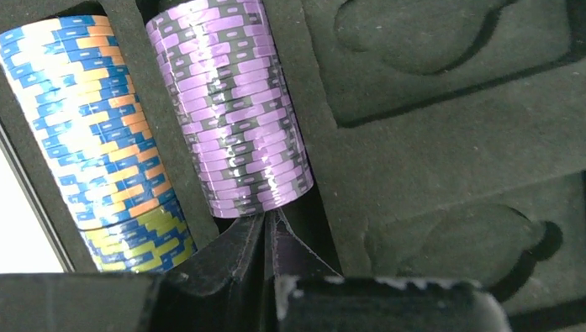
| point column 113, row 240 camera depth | 123 millimeters. |
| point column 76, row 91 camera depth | 111 millimeters. |
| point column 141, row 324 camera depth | 32 millimeters. |
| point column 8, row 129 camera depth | 129 millimeters. |
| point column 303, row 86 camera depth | 126 millimeters. |
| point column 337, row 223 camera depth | 140 millimeters. |
